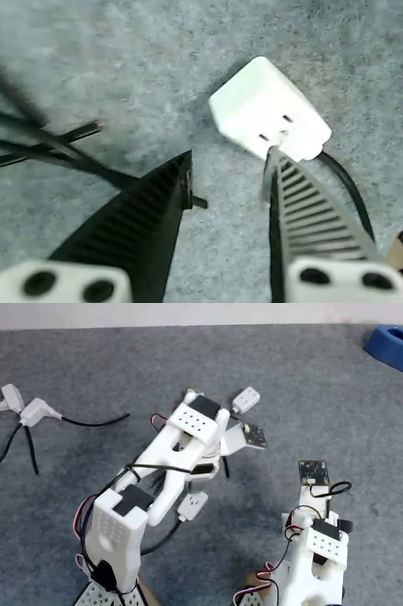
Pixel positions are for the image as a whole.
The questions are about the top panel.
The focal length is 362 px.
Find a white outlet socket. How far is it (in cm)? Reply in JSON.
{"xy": [270, 110], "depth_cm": 13.7}
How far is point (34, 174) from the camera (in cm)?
16.5
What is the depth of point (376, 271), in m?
0.075
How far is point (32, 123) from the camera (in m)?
0.150
